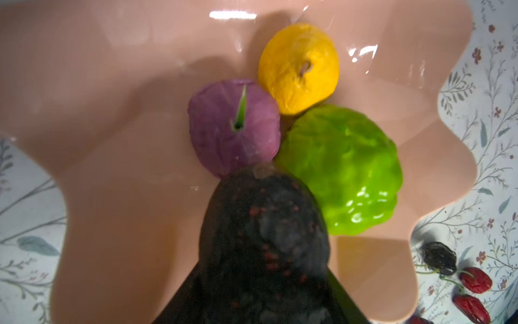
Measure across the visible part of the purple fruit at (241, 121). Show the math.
Real size ≈ 5.2 cm
Edge pixels: (191, 139), (278, 109)
Size in the image = √((278 - 191)² + (139 - 109)²) = 92 px
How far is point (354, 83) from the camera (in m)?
0.149
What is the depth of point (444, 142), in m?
0.133
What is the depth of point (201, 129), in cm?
9.8
